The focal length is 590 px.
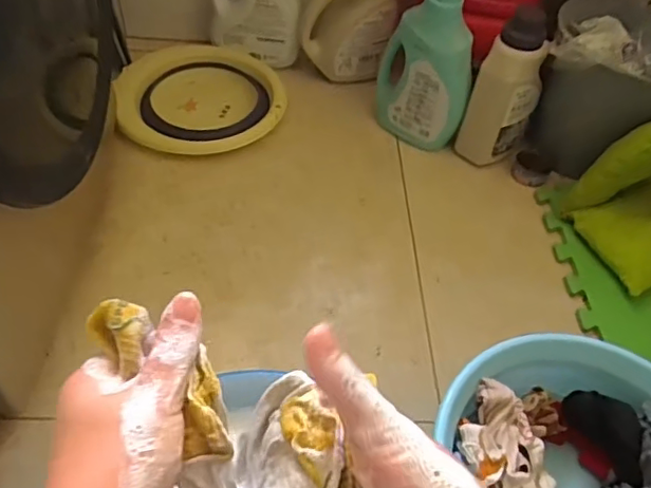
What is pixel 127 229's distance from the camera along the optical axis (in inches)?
35.90

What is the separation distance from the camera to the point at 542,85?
1047 mm

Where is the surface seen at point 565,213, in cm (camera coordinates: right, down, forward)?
(40.3, -5.0, 100.2)

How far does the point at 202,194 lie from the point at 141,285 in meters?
0.205

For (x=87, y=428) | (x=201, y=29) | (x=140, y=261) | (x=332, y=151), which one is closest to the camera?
(x=87, y=428)

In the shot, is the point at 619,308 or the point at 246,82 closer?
the point at 619,308

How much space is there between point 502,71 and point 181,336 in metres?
0.852

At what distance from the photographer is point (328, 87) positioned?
1202 millimetres

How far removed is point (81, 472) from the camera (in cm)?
22.4

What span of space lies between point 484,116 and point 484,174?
115 mm

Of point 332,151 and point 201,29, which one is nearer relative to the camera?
point 332,151

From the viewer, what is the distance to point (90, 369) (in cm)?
26.4

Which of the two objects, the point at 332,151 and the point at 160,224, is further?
the point at 332,151

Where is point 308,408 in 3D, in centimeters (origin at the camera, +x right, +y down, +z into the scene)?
(-0.8, 7.6, 27.2)

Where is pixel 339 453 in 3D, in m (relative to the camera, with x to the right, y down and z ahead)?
(0.006, 0.094, 0.266)

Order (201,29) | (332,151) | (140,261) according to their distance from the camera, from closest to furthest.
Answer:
(140,261)
(332,151)
(201,29)

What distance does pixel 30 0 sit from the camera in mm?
757

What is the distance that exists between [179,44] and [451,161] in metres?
0.585

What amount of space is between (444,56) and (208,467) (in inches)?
34.00

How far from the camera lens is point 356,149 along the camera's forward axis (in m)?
1.095

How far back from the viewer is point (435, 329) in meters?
0.865

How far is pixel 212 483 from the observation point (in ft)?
0.850

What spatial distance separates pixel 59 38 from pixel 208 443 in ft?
2.393
